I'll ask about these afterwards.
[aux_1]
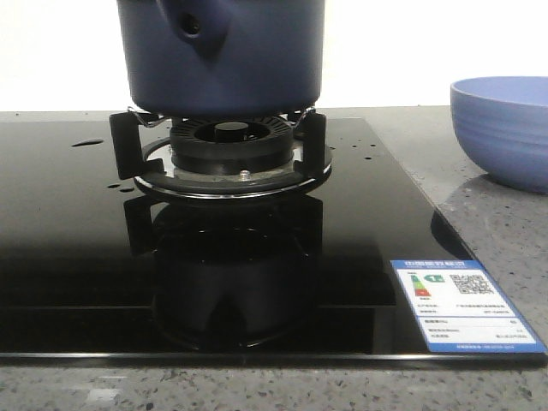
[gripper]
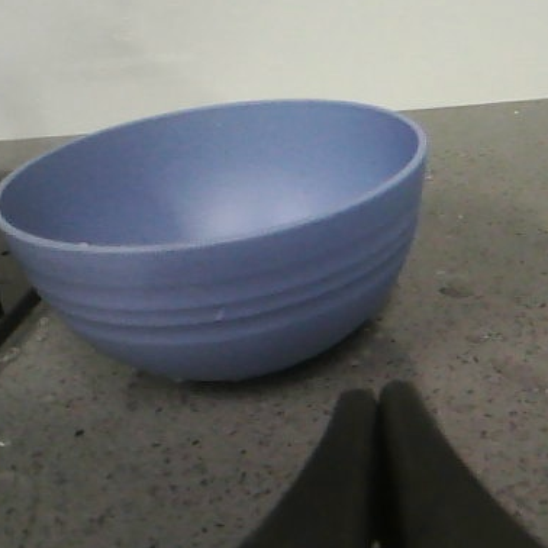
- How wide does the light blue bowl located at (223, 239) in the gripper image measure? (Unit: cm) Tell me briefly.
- Something like 12.0 centimetres.
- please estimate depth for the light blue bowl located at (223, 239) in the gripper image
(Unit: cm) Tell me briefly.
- About 18.7 centimetres from the camera.
